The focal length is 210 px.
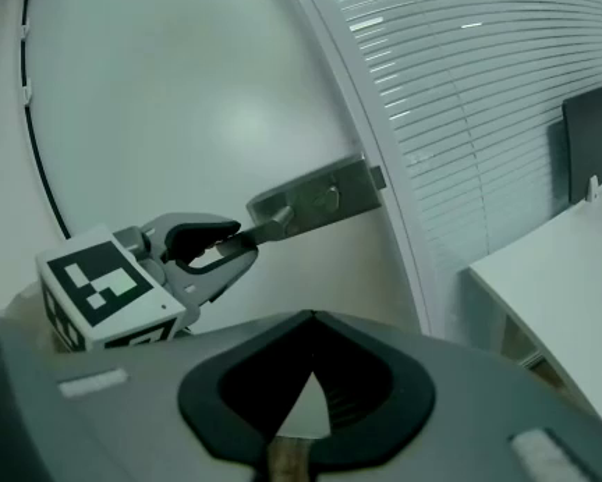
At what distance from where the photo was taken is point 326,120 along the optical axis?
0.302 metres

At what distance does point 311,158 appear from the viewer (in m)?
0.333

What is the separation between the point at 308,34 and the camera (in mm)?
240

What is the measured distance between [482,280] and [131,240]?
49.3 cm

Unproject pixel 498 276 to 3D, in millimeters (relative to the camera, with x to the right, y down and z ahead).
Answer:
(340, 74, 284)

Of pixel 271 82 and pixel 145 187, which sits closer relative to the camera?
pixel 271 82

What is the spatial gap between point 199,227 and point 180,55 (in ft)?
1.107

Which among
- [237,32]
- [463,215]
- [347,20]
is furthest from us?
[463,215]

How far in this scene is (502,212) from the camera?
1.045 ft

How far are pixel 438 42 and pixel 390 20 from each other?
87 mm

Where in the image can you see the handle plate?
(311, 197)

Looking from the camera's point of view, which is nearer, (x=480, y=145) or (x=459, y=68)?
(x=459, y=68)

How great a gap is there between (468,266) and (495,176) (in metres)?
0.191

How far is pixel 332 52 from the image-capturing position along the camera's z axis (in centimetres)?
22.9

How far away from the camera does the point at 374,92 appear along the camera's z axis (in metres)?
0.248

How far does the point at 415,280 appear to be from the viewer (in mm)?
380

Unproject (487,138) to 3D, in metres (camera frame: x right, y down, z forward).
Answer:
(0.329, -0.170, 0.264)

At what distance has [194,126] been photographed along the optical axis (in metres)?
0.325
